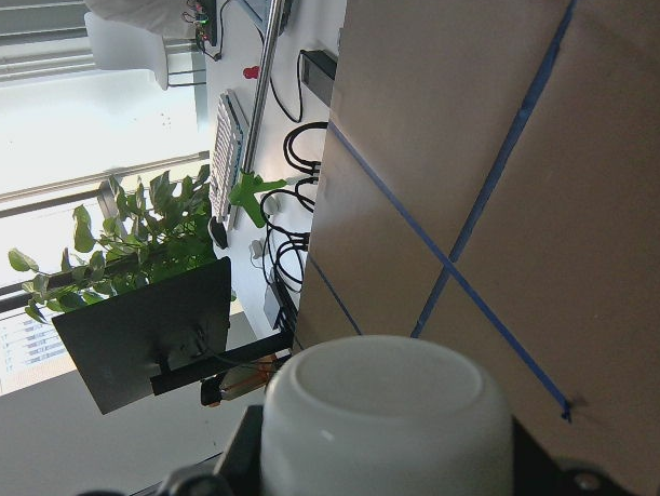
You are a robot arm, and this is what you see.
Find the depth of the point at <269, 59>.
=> ~0.736 meters
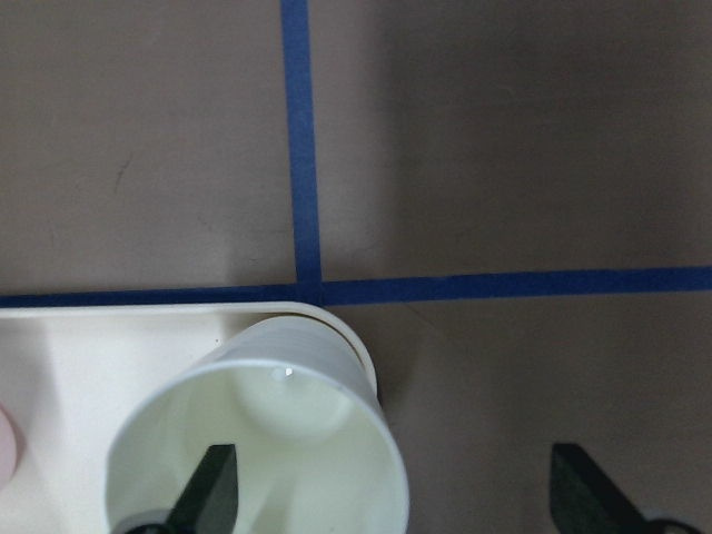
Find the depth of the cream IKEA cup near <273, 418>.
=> ~0.212 meters
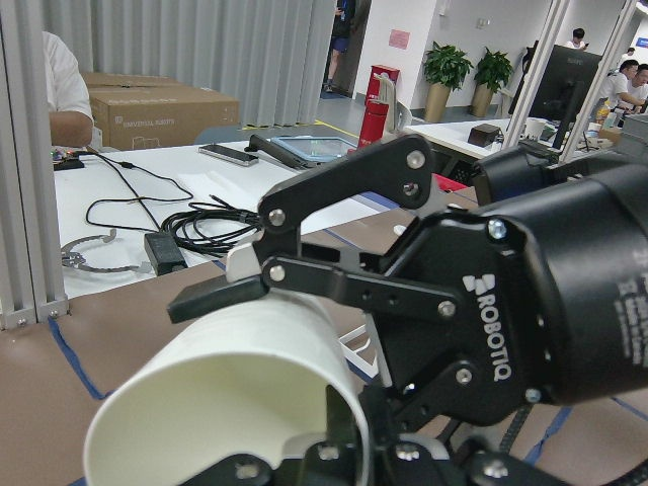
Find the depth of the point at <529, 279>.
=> ~0.145 meters
